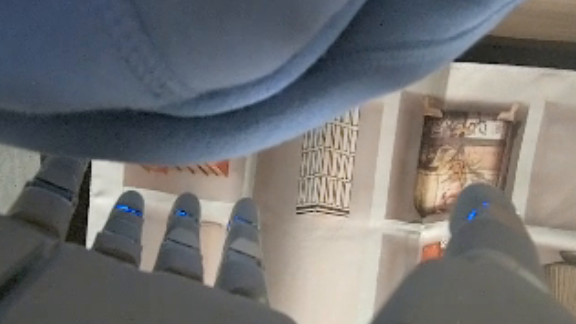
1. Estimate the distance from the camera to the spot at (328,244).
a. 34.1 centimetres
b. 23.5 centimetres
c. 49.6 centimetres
c.
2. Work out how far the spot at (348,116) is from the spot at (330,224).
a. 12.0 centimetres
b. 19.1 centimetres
a.
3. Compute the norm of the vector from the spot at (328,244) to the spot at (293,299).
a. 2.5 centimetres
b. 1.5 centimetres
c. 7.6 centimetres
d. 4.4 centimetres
c.
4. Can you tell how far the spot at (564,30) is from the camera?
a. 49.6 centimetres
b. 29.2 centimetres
a.
